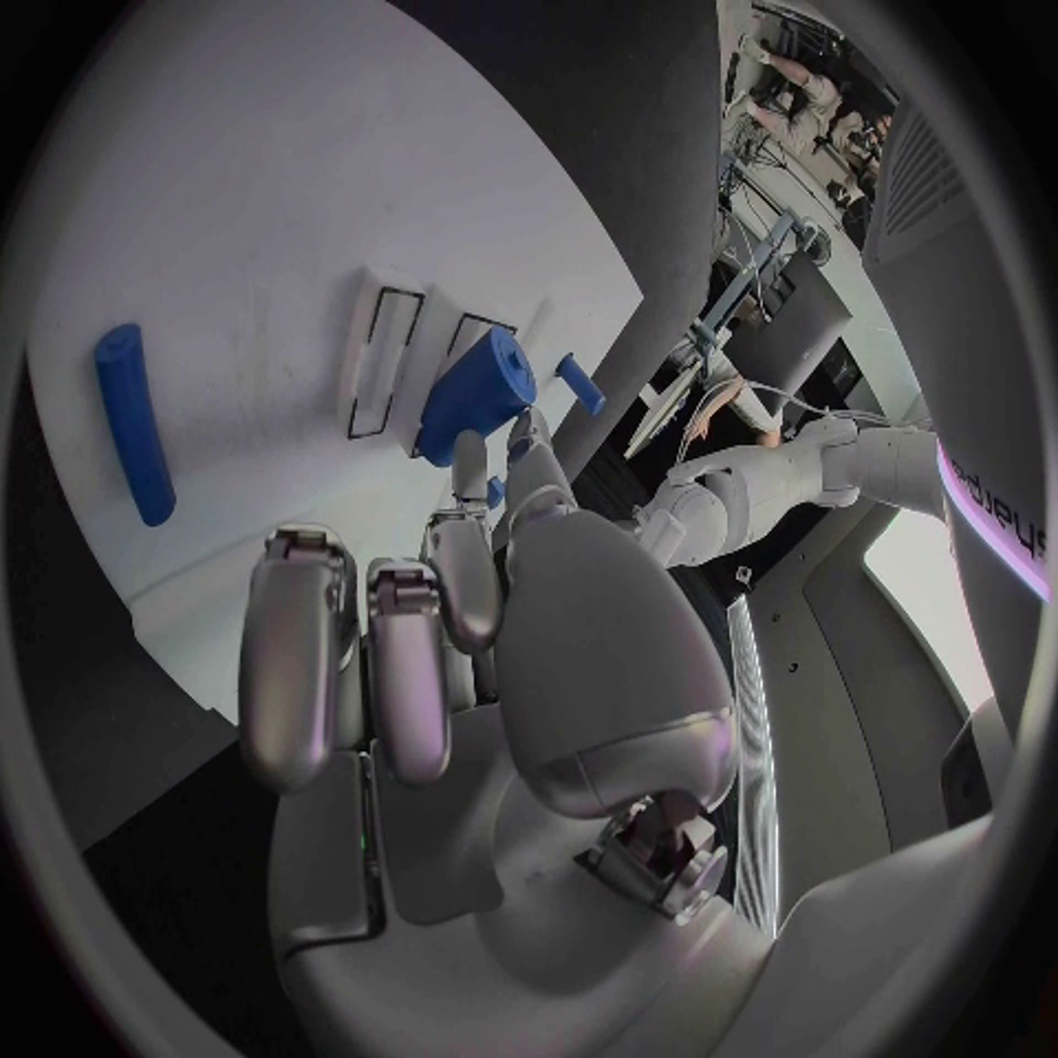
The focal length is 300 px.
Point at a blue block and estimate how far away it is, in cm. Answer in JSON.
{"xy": [470, 397], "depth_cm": 12.0}
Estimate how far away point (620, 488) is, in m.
2.14
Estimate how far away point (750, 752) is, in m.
1.42
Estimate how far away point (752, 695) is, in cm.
169.5
